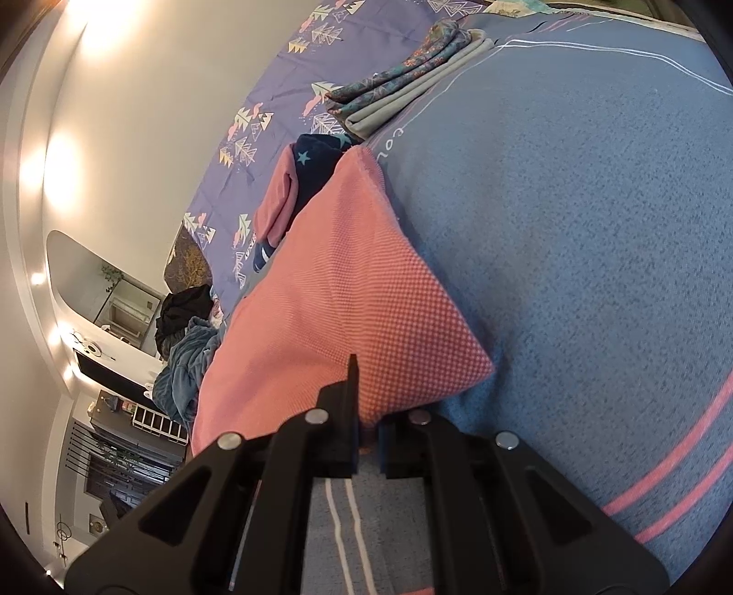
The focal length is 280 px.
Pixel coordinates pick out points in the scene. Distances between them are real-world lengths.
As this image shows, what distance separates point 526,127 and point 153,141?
5.481ft

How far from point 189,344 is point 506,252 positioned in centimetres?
112.8

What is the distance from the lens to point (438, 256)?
119 millimetres

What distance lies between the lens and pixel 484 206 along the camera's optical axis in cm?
10.9

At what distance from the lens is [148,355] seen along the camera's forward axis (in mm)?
2307

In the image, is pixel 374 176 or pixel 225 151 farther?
pixel 225 151

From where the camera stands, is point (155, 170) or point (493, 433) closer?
point (493, 433)

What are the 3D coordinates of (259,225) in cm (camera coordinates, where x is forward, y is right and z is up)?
(55.6, -22.7, 13.3)

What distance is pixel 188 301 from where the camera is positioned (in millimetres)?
1163

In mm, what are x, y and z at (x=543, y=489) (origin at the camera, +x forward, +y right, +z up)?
(45, 44, -49)

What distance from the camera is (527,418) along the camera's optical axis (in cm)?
6.1

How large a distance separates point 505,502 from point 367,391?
55mm

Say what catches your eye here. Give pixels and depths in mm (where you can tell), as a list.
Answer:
- patterned quilt (284, 91): 856 mm
- bed (572, 206): 75 mm
- mirror (91, 279)

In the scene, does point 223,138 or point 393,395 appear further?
point 223,138

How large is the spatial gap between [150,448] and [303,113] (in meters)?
4.492

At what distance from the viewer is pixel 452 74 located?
220 mm

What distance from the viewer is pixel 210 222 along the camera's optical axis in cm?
117.0

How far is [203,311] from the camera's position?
1.140 m
